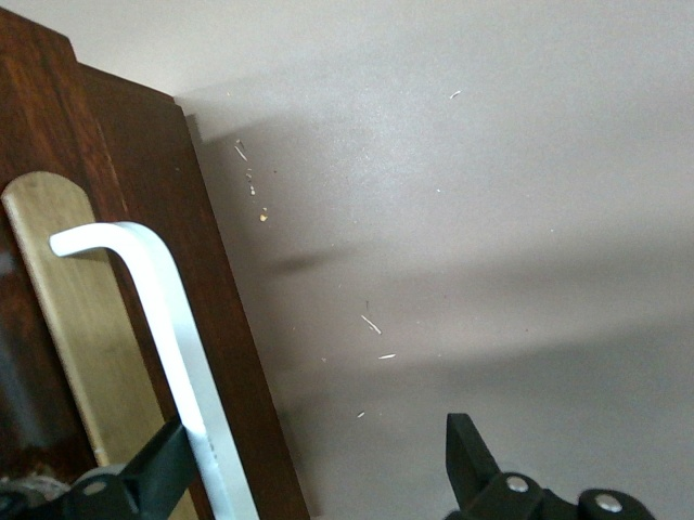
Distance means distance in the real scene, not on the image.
[INFO] range the spot at x=155, y=389 to the spot at x=137, y=22: 24.6cm
[INFO] the handle at x=163, y=325 depth: 13.5cm
